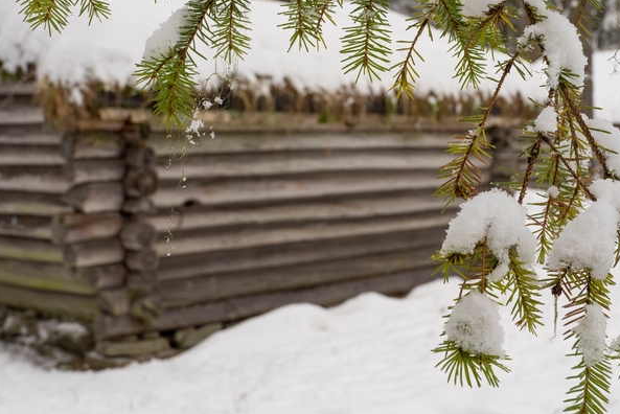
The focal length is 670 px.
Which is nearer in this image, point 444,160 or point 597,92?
point 444,160

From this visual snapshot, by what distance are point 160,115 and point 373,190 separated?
571 cm

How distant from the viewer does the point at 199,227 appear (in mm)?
5899

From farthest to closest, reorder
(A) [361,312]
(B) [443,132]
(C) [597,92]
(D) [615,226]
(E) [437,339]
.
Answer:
(C) [597,92] > (B) [443,132] > (A) [361,312] > (E) [437,339] > (D) [615,226]

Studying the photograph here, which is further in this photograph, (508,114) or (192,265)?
(508,114)

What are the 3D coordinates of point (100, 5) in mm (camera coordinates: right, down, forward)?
(-412, -400, 1325)

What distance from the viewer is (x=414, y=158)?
7434 millimetres

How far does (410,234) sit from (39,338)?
382 centimetres

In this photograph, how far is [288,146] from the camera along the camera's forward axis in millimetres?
6331

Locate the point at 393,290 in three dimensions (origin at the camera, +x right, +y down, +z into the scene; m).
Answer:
(0.92, 0.89, 7.37)

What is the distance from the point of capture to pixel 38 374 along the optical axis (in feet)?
17.9

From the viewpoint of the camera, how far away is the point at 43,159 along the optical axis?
5.86 metres

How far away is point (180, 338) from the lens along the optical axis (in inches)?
235

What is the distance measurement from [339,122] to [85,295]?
9.04ft

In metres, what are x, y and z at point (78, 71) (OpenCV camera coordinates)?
(-1.61, -0.96, 4.75)

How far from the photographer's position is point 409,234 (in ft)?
24.6

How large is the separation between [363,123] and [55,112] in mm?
2993

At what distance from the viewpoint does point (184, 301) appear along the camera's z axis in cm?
593

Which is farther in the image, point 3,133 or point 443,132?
point 443,132

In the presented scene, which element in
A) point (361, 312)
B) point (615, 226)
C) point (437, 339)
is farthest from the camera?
point (361, 312)

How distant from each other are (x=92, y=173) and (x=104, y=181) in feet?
0.41

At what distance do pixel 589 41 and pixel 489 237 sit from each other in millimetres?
6202

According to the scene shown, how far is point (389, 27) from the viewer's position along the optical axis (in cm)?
130
